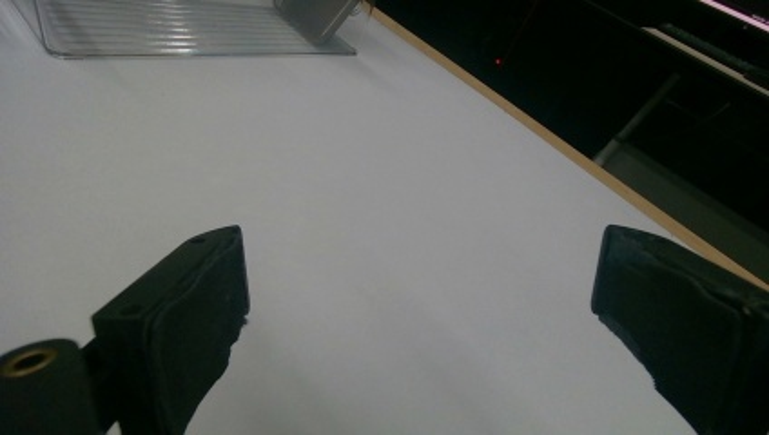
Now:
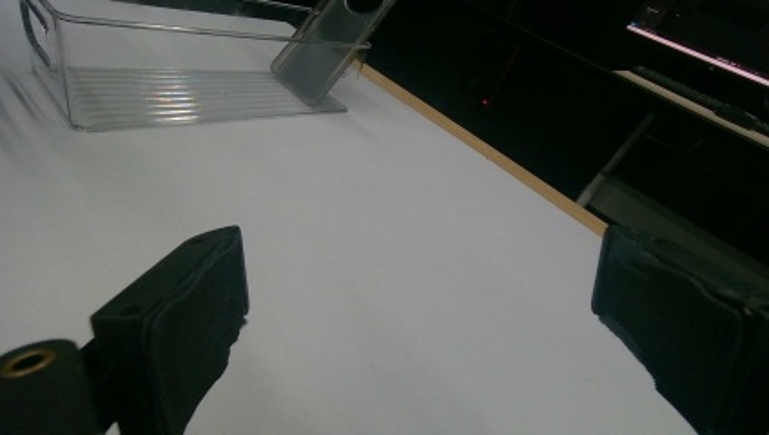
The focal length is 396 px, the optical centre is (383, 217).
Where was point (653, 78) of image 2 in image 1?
[681, 37]
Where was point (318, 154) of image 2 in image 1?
[325, 98]
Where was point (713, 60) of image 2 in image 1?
[748, 18]
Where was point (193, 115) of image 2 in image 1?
[186, 47]
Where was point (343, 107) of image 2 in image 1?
[352, 50]
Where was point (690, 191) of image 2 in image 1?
[706, 160]
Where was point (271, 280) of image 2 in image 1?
[271, 229]
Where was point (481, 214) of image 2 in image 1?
[500, 170]
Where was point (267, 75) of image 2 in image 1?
[270, 10]
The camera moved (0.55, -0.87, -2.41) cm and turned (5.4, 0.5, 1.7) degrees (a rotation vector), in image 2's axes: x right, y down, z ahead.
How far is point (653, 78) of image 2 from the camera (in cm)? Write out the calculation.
Match in image 1: (681, 37)
Lens distortion: small
With the camera's turn undone = (681, 37) rotated by (-5.4, -0.5, -1.7) degrees = (660, 73)
Parallax in x = 660 − 653 = 7 px, too small to triangulate
Estimated depth ≈ 122.6 cm
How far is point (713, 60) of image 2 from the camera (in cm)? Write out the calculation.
Match in image 1: (748, 18)
Lens distortion: small
With the camera's turn undone = (748, 18) rotated by (-5.4, -0.5, -1.7) degrees = (721, 54)
Parallax in x = 721 − 713 = 8 px, too small to triangulate
Estimated depth ≈ 125.8 cm
